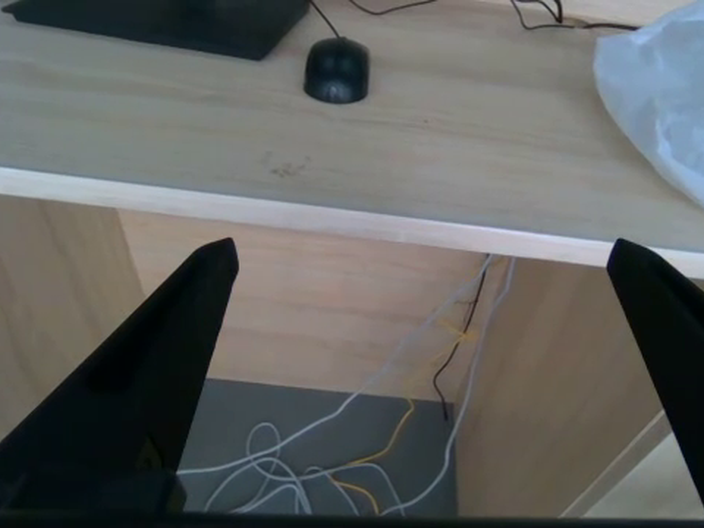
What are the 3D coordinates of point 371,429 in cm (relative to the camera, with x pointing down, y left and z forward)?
(41.1, -5.4, 120.1)

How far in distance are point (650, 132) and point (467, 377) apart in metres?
0.903

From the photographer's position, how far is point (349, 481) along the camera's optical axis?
1124mm

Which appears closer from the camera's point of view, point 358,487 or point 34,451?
point 34,451

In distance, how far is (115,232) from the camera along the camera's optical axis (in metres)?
0.923

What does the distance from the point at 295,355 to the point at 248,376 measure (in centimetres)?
16.3

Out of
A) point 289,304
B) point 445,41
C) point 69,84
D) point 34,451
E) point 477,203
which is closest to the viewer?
point 34,451

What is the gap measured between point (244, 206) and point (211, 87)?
0.522 ft

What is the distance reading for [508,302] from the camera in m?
0.900

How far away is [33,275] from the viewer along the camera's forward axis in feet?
2.399

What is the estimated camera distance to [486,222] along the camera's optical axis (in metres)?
0.269

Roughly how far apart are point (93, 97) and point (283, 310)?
0.763m

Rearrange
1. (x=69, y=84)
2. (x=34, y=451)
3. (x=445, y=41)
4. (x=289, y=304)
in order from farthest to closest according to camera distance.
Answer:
1. (x=289, y=304)
2. (x=445, y=41)
3. (x=69, y=84)
4. (x=34, y=451)

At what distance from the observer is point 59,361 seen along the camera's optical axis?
81.4 cm

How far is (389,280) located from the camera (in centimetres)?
98.9

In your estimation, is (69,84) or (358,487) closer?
(69,84)

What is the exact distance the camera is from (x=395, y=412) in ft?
4.016

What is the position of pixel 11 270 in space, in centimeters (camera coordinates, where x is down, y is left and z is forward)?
(0.9, 45.2, 68.8)

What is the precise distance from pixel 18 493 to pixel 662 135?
361mm

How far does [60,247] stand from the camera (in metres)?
0.783

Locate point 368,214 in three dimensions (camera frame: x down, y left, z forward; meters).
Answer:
(-0.026, -0.010, 0.266)

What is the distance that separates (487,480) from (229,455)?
59.9cm
